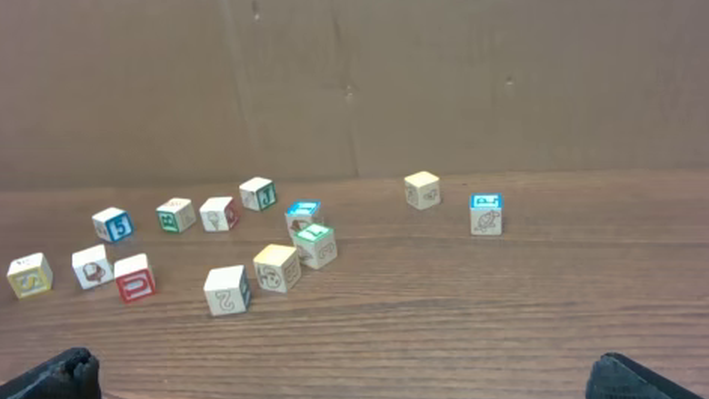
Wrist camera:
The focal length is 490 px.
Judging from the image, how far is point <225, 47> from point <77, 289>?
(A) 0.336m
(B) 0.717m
(A)

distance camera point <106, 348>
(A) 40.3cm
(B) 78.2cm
(A)

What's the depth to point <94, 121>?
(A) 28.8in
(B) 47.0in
(A)

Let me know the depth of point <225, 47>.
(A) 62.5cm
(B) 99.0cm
(A)

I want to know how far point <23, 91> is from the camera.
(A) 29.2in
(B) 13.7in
(A)

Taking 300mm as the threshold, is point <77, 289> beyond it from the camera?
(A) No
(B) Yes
(B)

